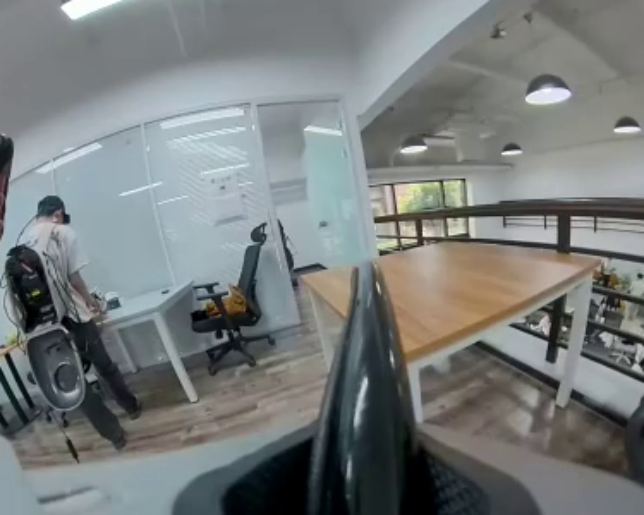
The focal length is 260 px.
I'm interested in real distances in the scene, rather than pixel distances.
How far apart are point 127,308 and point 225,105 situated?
2.12 metres

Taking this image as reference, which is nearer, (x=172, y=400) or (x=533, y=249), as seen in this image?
(x=533, y=249)

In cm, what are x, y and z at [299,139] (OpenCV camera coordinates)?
(-29.3, -143.9, 311.5)

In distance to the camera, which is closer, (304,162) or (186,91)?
(186,91)

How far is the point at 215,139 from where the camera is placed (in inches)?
100.76

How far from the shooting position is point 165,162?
8.034 feet

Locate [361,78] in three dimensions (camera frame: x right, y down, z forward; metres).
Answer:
(0.386, -2.060, 2.688)

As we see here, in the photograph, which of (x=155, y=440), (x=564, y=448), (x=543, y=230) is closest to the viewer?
(x=564, y=448)

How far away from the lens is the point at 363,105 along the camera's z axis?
274.9 cm

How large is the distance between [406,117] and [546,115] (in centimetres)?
344.0

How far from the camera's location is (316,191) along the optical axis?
3.66 metres

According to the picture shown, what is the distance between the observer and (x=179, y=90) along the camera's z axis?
2.43 metres

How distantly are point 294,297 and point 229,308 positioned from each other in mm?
885

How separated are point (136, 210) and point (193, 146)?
838 mm

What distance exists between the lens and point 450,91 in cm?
481.3

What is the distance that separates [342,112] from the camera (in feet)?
9.31

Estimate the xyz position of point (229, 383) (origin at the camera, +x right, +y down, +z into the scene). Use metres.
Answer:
(-0.763, 0.976, 1.882)

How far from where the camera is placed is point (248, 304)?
2.19 meters

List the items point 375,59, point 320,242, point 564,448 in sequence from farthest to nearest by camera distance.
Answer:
1. point 320,242
2. point 375,59
3. point 564,448

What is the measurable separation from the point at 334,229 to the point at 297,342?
1.71 metres

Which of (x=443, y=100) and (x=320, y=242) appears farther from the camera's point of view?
(x=443, y=100)

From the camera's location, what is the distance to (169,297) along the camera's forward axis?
183.5cm

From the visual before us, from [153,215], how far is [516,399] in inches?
129.33
